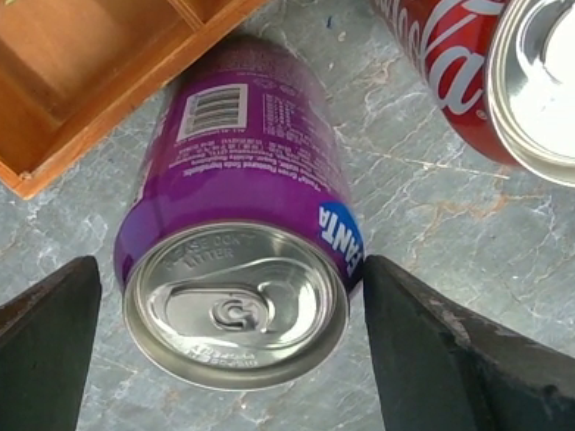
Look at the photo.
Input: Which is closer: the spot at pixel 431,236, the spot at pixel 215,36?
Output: the spot at pixel 215,36
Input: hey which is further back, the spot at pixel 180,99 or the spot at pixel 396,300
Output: the spot at pixel 180,99
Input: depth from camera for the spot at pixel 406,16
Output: 13.5 cm
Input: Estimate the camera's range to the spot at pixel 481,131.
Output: 11.8 cm
